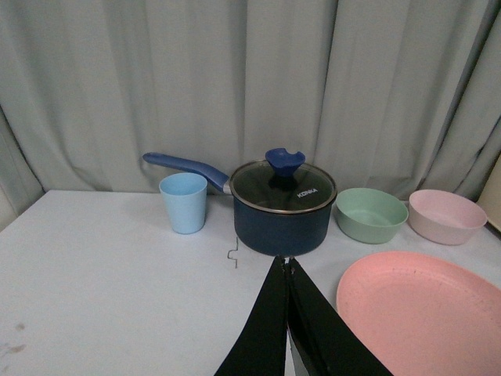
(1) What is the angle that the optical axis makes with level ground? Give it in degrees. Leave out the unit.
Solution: 30
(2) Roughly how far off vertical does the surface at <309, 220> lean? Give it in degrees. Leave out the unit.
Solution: 5
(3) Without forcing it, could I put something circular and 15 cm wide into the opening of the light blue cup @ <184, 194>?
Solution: Nope.
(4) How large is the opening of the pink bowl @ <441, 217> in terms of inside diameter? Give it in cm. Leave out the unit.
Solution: 12
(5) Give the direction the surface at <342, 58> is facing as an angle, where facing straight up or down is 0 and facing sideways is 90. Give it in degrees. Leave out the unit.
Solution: 84
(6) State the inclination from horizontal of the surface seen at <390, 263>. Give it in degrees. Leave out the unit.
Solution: 63
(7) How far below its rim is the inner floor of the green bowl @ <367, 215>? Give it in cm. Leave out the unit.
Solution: 4
